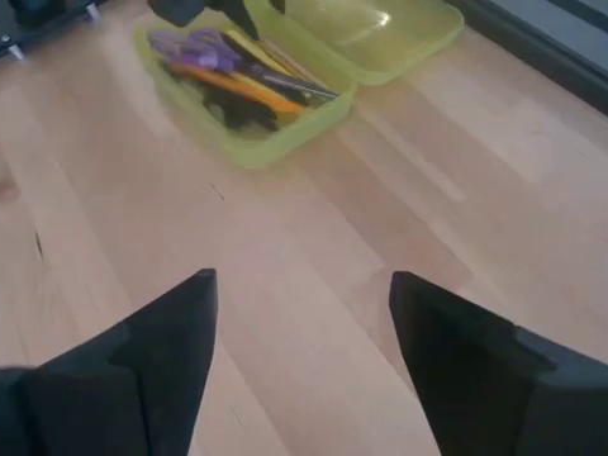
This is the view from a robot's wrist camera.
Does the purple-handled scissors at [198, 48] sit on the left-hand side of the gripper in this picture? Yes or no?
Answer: Yes.
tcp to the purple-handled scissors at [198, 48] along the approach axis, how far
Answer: About 400 millimetres.
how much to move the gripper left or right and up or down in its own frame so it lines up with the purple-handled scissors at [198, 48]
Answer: Left 84 millimetres, up 80 millimetres.
